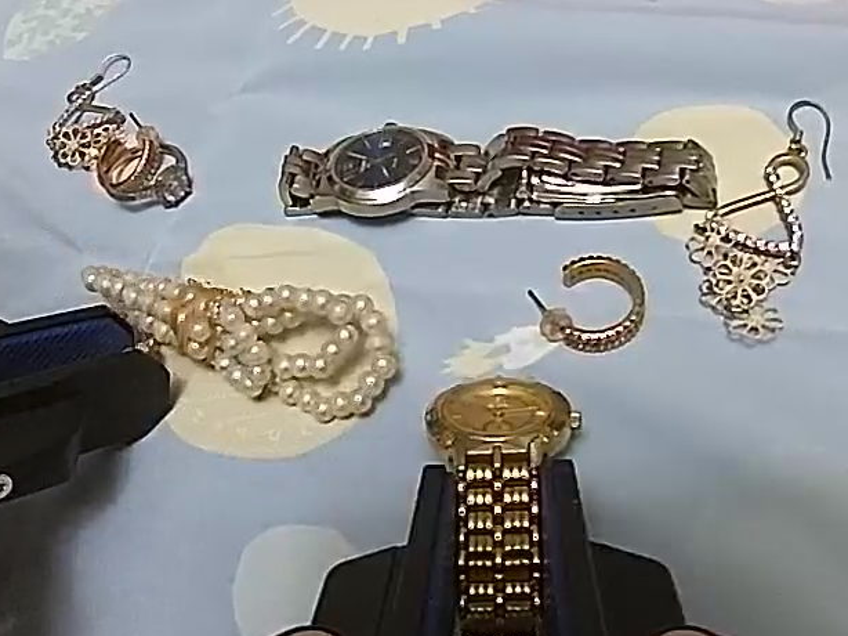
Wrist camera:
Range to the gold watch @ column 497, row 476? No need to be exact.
The camera is 12 cm from the gold watch @ column 497, row 476.

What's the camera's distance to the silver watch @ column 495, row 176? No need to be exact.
16 cm or so.

